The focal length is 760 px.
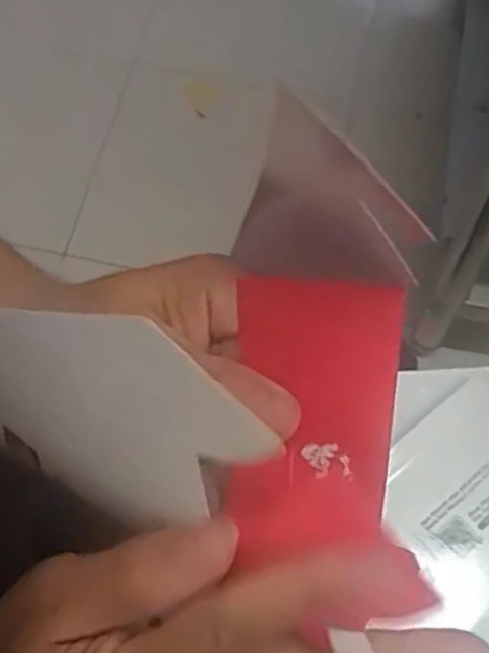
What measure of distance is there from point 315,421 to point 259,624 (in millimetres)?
70

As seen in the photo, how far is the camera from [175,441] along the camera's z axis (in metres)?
0.21

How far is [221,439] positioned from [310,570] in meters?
0.04

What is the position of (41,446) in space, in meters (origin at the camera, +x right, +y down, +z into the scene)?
(-0.073, 0.044, 0.269)

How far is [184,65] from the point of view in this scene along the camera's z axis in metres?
1.52

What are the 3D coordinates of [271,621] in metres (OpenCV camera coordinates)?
(0.007, 0.080, 0.197)

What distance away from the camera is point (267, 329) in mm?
254

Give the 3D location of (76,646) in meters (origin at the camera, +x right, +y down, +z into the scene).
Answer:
(-0.051, 0.097, 0.218)

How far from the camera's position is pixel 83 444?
241mm

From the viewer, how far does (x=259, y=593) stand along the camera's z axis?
0.20 meters

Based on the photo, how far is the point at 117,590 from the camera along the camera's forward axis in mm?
215

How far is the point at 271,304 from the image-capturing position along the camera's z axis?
0.25 meters

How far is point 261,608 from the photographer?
0.650 ft

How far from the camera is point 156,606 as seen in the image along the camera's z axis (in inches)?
8.32

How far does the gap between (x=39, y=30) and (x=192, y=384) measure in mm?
1516
